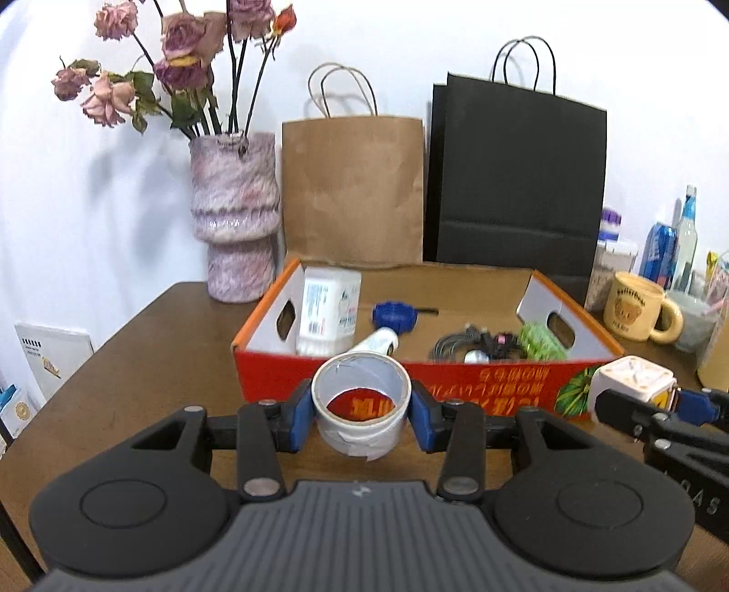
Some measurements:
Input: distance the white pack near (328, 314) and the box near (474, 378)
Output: 0.14 meters
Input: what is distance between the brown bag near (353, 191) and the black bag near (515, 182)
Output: 0.22 meters
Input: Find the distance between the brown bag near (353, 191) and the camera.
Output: 0.45 meters
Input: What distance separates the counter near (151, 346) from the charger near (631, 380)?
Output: 0.46 meters
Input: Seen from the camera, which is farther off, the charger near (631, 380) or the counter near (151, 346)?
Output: The counter
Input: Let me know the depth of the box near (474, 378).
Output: 0.23 meters
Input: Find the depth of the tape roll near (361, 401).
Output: 0.25 meters
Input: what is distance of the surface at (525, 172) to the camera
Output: 0.39 meters
